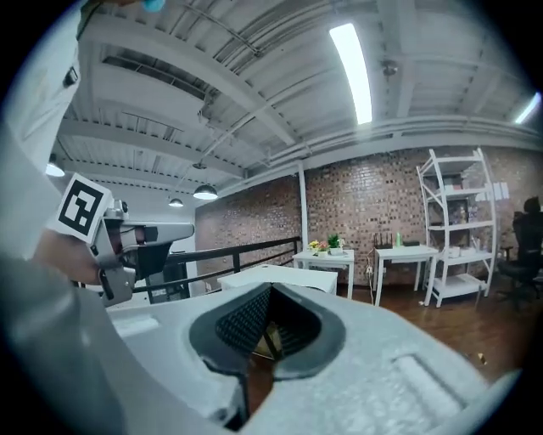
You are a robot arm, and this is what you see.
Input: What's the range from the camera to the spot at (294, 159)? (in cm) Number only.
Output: 267.6
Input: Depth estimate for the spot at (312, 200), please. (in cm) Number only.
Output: 248.7
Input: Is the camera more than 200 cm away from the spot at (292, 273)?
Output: no
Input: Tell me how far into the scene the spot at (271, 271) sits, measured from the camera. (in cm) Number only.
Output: 115.3
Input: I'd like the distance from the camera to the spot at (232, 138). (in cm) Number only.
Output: 203.2
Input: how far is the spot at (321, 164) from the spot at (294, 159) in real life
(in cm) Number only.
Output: 62.5
